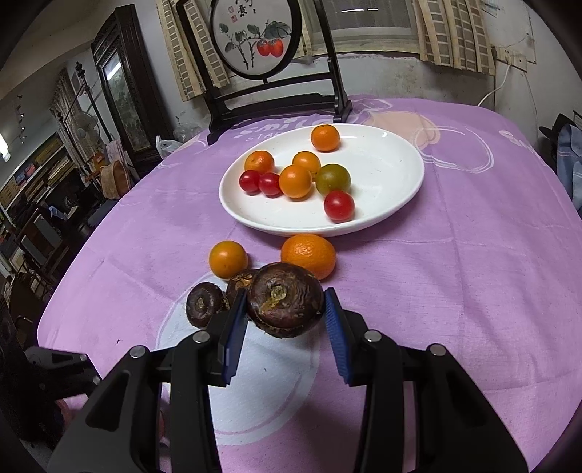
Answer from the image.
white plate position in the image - 393,174
